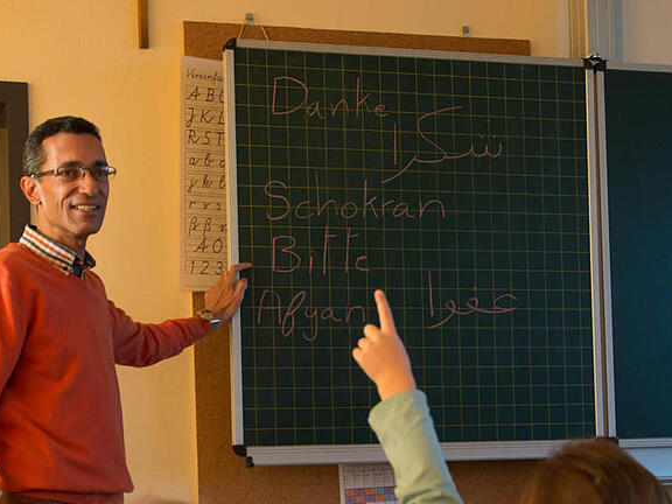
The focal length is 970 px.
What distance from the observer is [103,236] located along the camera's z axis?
2913mm

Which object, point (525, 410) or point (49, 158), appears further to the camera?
point (525, 410)

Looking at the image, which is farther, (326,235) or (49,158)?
(326,235)

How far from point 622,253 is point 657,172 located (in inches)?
11.9

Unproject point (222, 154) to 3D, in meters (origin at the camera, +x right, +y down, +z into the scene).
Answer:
(-0.35, -0.30, 2.98)

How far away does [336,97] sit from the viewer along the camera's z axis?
2.91 meters

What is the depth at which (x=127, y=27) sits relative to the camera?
9.76 feet

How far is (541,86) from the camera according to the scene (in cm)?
305

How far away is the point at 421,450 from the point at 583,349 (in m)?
2.02

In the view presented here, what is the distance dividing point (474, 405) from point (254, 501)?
0.72m

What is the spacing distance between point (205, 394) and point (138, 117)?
869 millimetres

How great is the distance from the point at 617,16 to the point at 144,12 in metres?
1.59

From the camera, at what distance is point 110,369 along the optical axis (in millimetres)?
2258

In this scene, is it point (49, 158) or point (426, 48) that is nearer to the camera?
point (49, 158)

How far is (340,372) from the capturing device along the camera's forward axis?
2842 millimetres

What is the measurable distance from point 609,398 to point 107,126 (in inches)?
69.2

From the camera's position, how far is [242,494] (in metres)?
2.92

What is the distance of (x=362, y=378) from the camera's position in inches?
112

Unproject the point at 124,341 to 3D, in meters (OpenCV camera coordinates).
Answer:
(-0.56, 0.23, 2.55)

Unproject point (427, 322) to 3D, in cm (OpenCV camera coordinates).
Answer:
(28, 21, 291)

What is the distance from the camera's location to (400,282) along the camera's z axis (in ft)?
9.52
